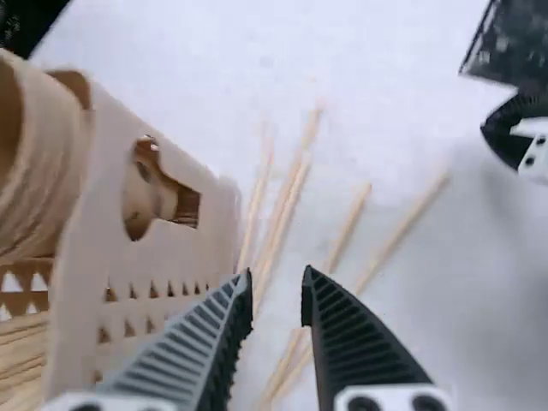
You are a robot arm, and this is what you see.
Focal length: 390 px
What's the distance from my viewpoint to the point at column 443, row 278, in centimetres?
23.9cm
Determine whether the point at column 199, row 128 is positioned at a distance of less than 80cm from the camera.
yes
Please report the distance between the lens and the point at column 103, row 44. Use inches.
13.9in
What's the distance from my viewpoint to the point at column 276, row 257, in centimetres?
27.0cm
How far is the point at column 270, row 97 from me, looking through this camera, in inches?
11.8in
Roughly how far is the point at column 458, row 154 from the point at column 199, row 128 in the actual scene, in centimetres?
19.0cm
